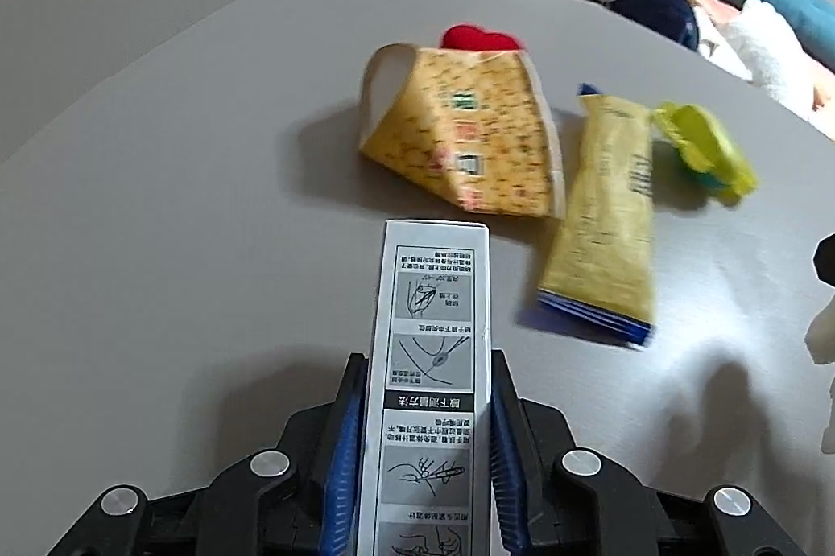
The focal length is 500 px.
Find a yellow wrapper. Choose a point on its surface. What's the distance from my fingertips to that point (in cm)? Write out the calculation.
Where the fingertips would meet: pixel (429, 389), depth ≈ 13.1 cm
Yellow wrapper: pixel (464, 125), depth ≈ 21.5 cm
Forward = object depth - fingertip depth = 21.5 - 13.1 = 8.4 cm
Right of the fingertips ≈ 1.5 cm
Down from the fingertips ≈ -9.4 cm
Straight-line distance = sqrt(forward^2 + right^2 + down^2) = sqrt(8.4^2 + 1.5^2 + (-9.4)^2) = 12.7 cm
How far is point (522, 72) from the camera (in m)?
0.231
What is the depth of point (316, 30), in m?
0.279
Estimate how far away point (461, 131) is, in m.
0.213
